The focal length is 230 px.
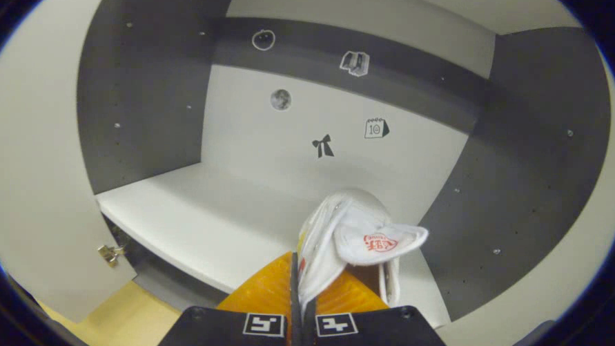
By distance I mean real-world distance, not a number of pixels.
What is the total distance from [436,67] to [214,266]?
451 mm

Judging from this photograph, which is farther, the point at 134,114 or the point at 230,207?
the point at 230,207

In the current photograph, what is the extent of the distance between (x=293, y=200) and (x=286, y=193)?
3.3cm

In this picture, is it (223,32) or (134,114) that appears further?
(223,32)

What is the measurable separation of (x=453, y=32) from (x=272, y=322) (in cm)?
46.3

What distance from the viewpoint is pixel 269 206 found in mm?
380

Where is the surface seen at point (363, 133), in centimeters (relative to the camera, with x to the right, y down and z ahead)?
(9.7, -7.6, 36.9)

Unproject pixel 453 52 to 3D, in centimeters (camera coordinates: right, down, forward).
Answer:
(25.2, -22.8, 26.0)

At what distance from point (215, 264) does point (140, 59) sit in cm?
31.1

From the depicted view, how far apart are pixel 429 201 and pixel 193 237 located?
1.338 ft

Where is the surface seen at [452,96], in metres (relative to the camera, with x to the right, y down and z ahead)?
(0.249, -0.145, 0.297)

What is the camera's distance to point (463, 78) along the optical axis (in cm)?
27.6

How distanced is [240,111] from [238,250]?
0.29 metres

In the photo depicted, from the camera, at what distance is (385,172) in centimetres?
38.8

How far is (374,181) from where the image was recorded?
40.1 centimetres

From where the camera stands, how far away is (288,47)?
0.33 m

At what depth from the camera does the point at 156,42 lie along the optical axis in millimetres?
203

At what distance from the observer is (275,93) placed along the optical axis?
37.2 centimetres

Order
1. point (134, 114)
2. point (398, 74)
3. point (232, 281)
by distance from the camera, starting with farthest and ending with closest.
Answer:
1. point (398, 74)
2. point (134, 114)
3. point (232, 281)

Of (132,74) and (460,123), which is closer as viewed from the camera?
(132,74)

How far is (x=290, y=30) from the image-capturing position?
311 millimetres

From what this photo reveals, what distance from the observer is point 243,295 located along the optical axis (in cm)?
8.9

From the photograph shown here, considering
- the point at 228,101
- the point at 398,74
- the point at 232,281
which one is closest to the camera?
the point at 232,281
